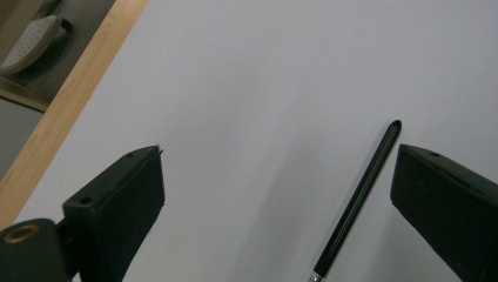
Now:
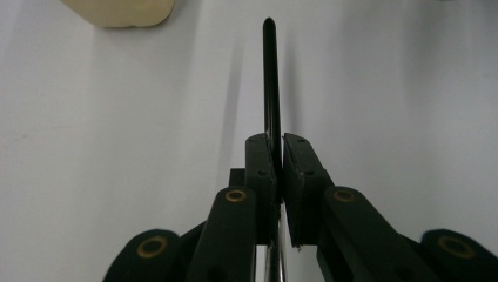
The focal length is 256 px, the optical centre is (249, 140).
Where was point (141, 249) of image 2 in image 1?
on the gripper
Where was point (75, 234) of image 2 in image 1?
[255, 68]
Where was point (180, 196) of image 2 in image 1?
[370, 52]
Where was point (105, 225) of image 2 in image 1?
[285, 65]
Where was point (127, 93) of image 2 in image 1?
out of view
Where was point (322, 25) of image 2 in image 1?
out of view
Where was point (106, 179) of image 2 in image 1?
[295, 29]
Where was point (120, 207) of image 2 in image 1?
[304, 53]
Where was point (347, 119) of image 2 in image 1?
out of view
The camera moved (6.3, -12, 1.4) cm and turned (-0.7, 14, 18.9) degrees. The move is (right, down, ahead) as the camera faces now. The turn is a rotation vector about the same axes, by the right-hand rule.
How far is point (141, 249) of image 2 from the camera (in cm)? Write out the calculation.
In image 1: it moves with the camera, so can't triangulate
Depth ≈ 5.5 cm
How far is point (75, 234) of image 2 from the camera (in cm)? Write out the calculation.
In image 1: (255, 68)
Lens distortion: small
Without the rotation = (255, 68) rotated by (0.7, -14, -18.9) degrees = (167, 75)
Shift in y = 75 - 234 = -159 px
Pixels from centre = 75 - 140 = -65 px
Depth = (focal length × move down - pixels from centre × move ahead) / shift = (256 × (-12) - (-65) × 1.4) / (-159) = (-3072 - (-91)) / (-159) = -2981 / (-159) = 18.7 cm
